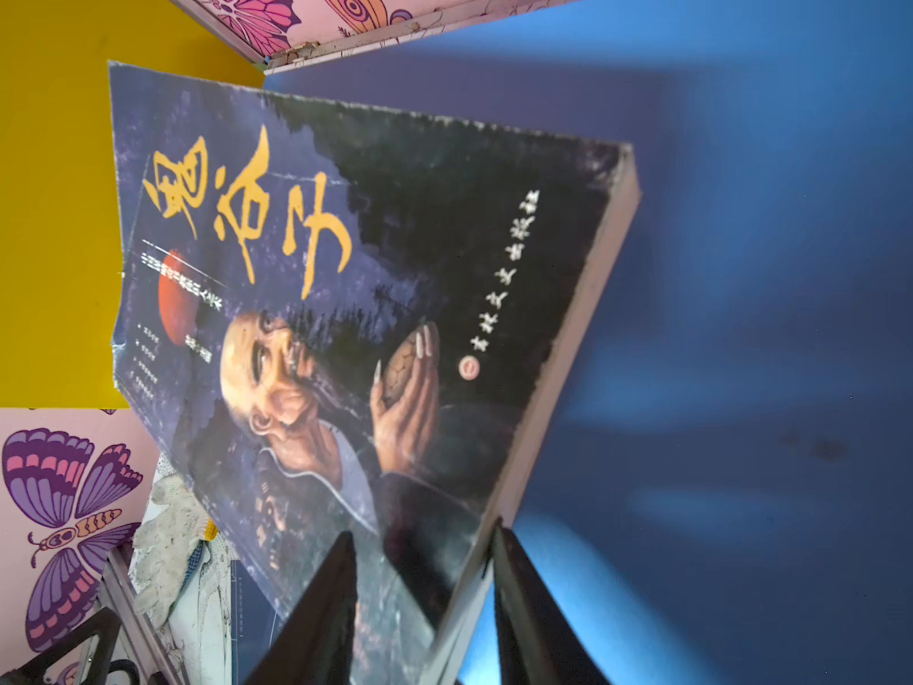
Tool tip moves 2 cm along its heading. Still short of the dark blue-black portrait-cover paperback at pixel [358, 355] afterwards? yes
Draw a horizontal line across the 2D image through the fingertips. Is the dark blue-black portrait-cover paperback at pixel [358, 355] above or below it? In the 2D image, the dark blue-black portrait-cover paperback at pixel [358, 355] is above the fingertips.
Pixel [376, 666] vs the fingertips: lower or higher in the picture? Pixel [376, 666] is lower in the picture.
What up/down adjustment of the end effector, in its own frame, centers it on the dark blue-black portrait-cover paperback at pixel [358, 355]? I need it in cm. Shift 3.5 cm up to line up.
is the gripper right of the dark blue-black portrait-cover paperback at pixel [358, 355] yes
